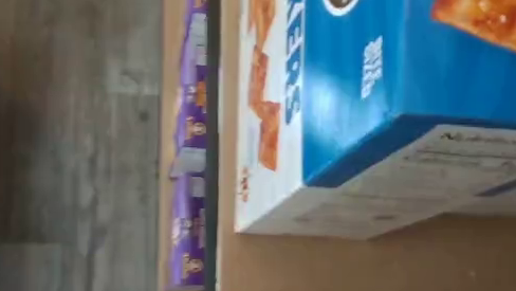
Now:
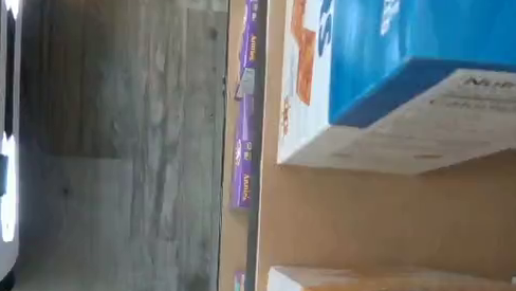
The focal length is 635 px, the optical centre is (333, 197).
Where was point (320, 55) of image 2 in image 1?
[288, 123]
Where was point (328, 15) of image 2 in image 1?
[295, 87]
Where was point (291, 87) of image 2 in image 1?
[251, 157]
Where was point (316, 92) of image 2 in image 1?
[284, 157]
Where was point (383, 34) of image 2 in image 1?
[364, 97]
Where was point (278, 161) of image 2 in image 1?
[236, 230]
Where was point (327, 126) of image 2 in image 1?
[299, 187]
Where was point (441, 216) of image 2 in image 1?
[394, 277]
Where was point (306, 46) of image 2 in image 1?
[269, 116]
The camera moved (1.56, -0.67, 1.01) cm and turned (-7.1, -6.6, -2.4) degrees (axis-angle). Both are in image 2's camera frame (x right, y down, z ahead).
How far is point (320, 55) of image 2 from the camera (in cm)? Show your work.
Same point in image 1: (288, 123)
Lens distortion: small
Corrected for the turn = (288, 123) rotated by (7.1, 6.6, 2.4) degrees = (366, 41)
Parallax in x = 366 - 320 = 46 px
Pixels from centre = 366 - 333 = 33 px
Depth = (focal length * move right - pixels from centre * move ahead) / parallax = (635 * 1.56 - 33 * 1.01) / 46 = (990.6 - 33.33) / 46 = 957.27 / 46 = 20.8 cm
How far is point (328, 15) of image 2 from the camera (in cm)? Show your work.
Same point in image 1: (295, 87)
Lens distortion: small
Corrected for the turn = (295, 87) rotated by (7.1, 6.6, 2.4) degrees = (375, 4)
Parallax in x = 375 - 328 = 47 px
Pixels from centre = 375 - 333 = 42 px
Depth = (focal length * move right - pixels from centre * move ahead) / parallax = (635 * 1.56 - 42 * 1.01) / 47 = (990.6 - 42.42) / 47 = 948.18 / 47 = 20.2 cm
